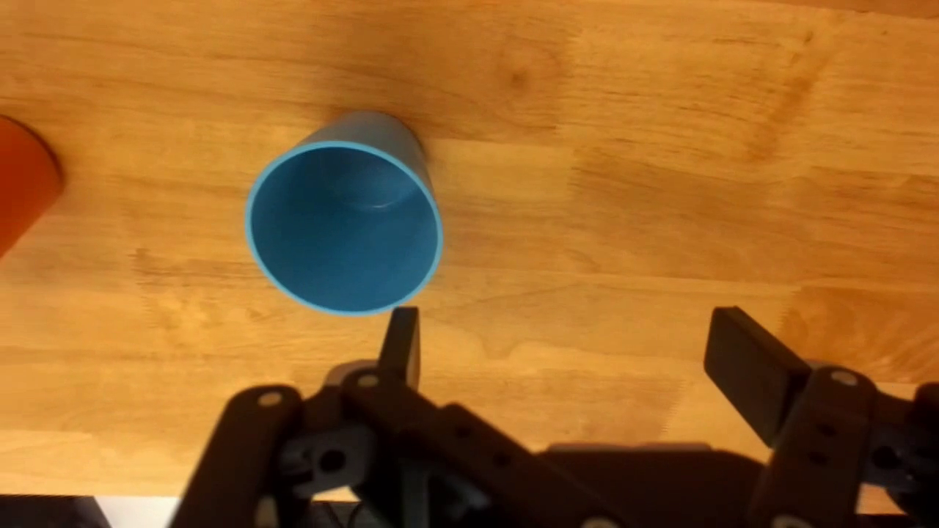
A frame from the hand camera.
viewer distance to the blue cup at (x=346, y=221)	28.2 centimeters
